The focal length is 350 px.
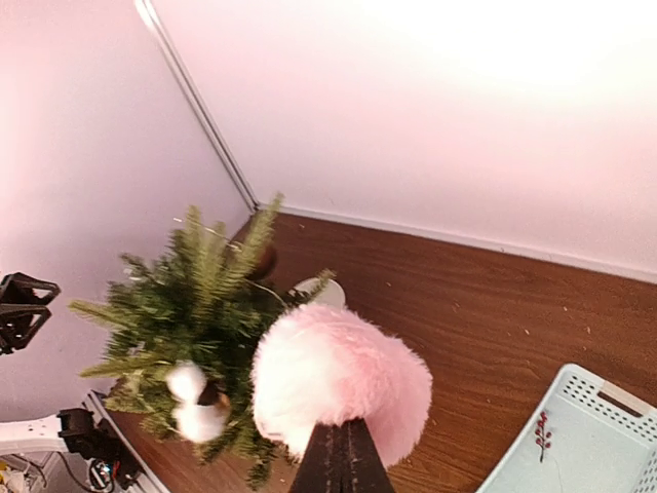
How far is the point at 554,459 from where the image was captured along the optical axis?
1.156ft

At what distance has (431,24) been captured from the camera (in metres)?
0.434

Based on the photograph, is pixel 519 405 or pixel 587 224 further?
pixel 587 224

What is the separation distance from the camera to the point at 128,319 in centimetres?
26.3

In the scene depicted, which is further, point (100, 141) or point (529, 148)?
point (100, 141)

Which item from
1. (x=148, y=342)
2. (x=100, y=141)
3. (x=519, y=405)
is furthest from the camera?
(x=100, y=141)

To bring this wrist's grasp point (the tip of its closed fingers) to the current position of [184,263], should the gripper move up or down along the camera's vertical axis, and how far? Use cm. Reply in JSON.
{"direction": "up", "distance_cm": 3.7}

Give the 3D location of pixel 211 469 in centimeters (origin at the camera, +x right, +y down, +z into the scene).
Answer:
(-21.4, 39.7, 49.9)

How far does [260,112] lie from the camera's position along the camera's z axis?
29.98 inches

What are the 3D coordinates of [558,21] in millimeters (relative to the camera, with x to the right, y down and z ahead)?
(299, -296, 328)

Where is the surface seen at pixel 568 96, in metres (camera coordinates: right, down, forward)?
(0.340, -0.215, 0.394)

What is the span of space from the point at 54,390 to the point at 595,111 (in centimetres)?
121.9

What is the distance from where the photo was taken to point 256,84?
27.73 inches

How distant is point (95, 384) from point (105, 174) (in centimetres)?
53.2

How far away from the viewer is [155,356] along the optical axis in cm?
25.7

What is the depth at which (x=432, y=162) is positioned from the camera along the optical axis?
2.043 feet

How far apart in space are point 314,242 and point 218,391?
0.600 meters

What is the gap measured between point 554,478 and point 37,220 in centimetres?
102.6

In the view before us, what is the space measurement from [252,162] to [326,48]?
0.441 meters

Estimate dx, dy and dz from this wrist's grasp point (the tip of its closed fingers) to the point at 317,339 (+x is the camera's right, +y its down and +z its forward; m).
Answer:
(-0.006, -0.027, 0.007)

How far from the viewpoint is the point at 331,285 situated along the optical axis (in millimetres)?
650

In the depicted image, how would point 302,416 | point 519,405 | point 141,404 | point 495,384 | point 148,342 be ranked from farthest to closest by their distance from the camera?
point 495,384 → point 519,405 → point 141,404 → point 148,342 → point 302,416

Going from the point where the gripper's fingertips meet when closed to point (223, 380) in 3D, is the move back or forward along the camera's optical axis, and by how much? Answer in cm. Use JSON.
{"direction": "forward", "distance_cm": 16.5}

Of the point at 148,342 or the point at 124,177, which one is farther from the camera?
the point at 124,177

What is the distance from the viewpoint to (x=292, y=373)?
95 mm

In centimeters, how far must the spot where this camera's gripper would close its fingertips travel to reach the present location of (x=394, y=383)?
2.2

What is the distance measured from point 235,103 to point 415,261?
22.00 inches
